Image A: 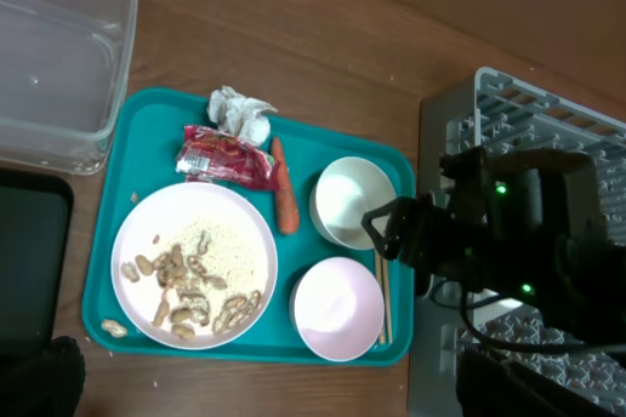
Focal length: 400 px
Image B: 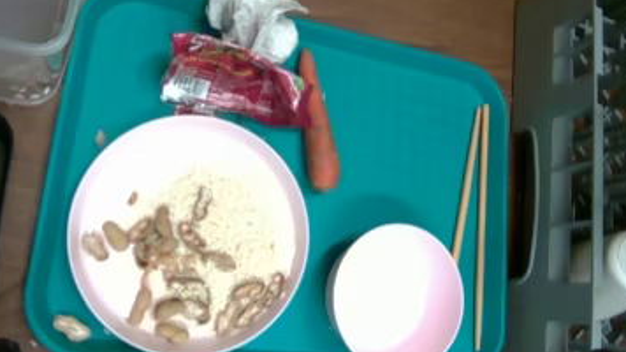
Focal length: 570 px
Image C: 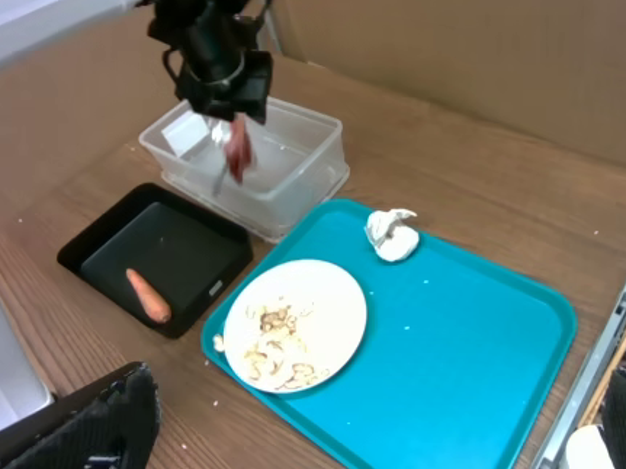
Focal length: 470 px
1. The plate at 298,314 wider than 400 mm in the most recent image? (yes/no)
no
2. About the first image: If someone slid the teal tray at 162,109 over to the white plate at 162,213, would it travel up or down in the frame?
down
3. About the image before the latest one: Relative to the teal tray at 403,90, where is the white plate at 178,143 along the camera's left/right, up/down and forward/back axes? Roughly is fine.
left: 197 mm, down: 56 mm and back: 101 mm
